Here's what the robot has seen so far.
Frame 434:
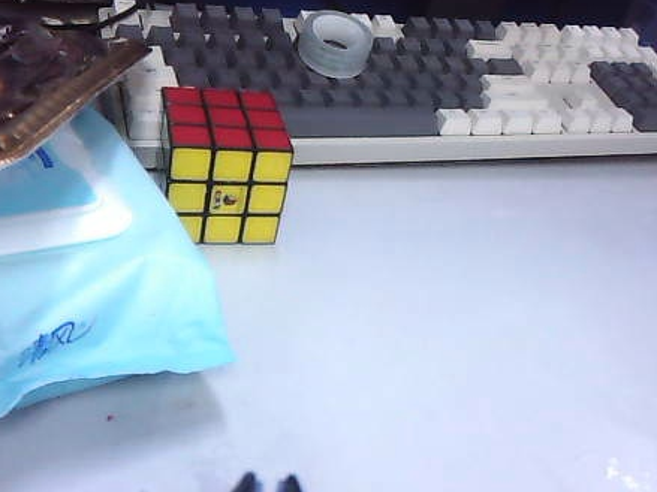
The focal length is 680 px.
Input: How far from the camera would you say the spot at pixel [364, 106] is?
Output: Approximately 40.8 cm.
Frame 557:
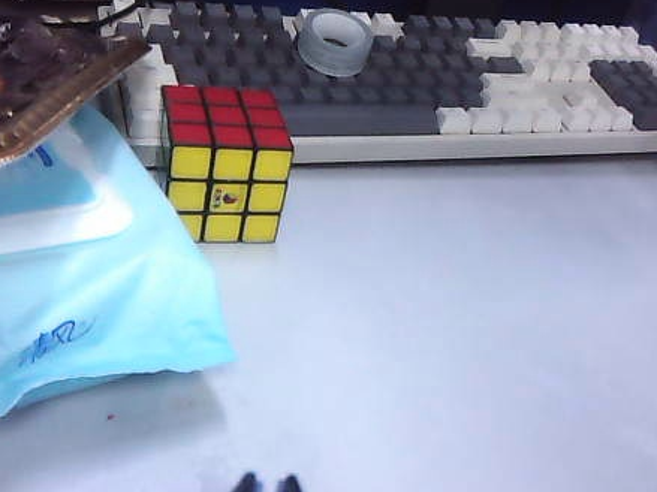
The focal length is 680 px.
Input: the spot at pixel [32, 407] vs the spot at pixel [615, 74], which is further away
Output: The spot at pixel [615, 74] is deeper.
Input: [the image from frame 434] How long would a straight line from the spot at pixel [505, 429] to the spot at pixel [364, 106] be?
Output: Around 20.8 cm, point to point.
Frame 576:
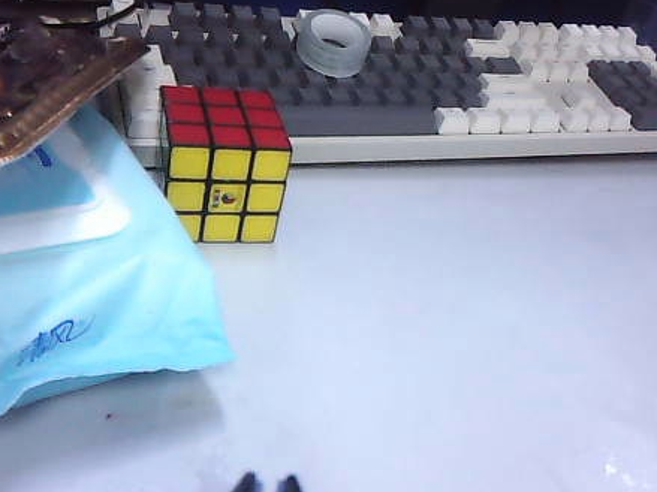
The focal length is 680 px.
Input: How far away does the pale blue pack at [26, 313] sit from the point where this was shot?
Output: Approximately 23.1 cm.
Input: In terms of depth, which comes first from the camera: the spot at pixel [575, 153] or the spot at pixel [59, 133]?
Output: The spot at pixel [59, 133] is closer.
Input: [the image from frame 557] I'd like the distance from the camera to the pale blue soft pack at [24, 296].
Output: Looks like 23.3 cm.
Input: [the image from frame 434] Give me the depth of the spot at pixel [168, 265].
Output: The camera is 25.8 cm from the spot at pixel [168, 265].
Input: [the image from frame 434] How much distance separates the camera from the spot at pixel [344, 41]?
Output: Close to 42.8 cm.
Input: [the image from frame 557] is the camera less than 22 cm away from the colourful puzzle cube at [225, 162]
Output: no
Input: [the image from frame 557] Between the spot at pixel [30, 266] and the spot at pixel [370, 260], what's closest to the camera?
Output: The spot at pixel [30, 266] sits closer.
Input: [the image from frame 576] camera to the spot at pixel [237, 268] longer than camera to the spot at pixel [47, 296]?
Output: yes
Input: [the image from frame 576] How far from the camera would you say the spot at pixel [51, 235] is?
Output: Roughly 25.3 cm.
